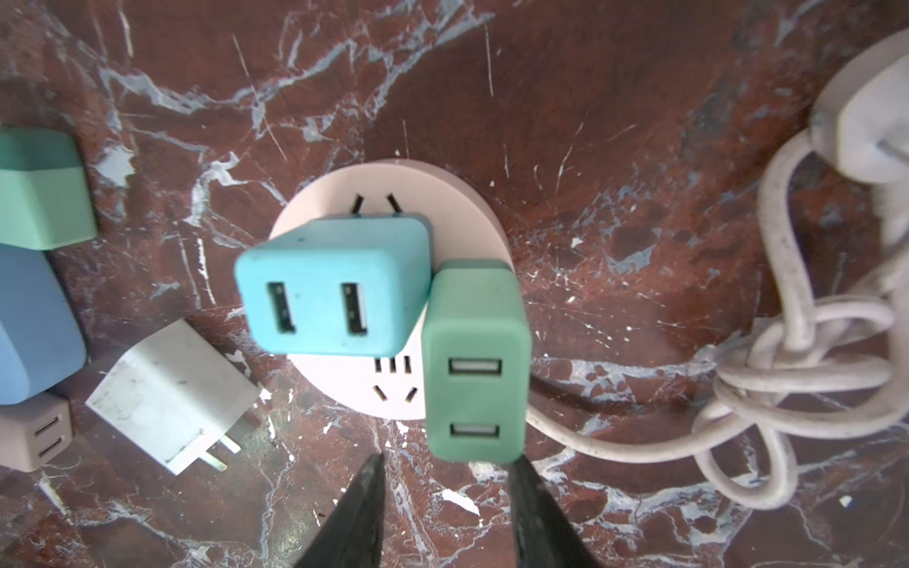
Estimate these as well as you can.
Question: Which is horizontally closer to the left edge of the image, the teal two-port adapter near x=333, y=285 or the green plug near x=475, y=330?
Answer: the teal two-port adapter

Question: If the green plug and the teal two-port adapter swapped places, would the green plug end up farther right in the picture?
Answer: no

